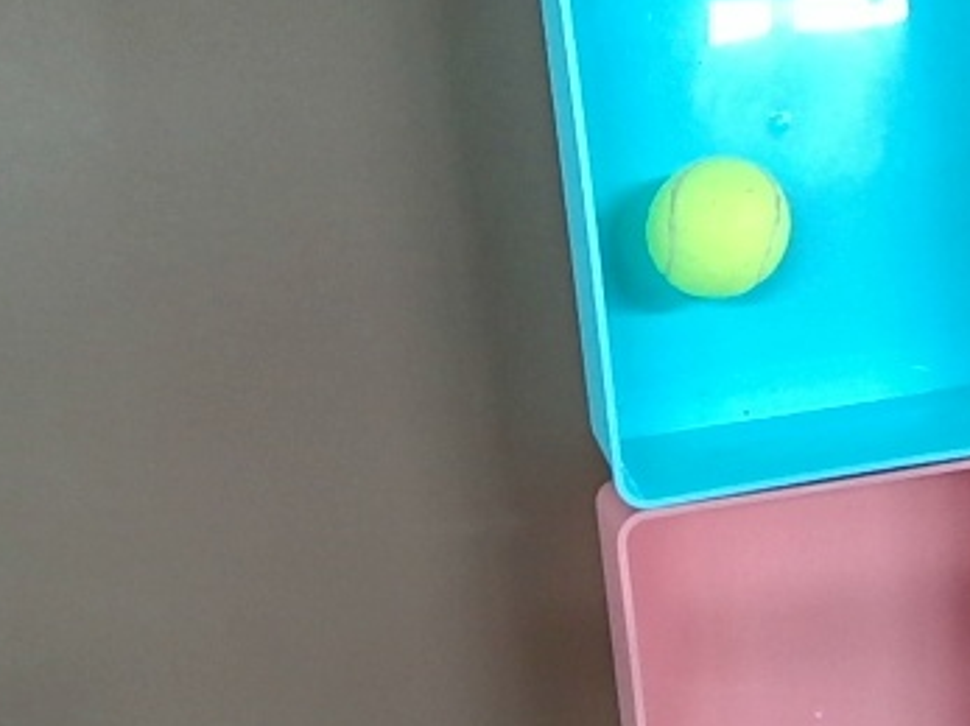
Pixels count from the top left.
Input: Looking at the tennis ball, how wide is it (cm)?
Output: about 6.5 centimeters
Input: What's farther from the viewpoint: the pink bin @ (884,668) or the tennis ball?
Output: the pink bin
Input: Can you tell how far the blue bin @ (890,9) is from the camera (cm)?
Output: about 53.4 centimeters
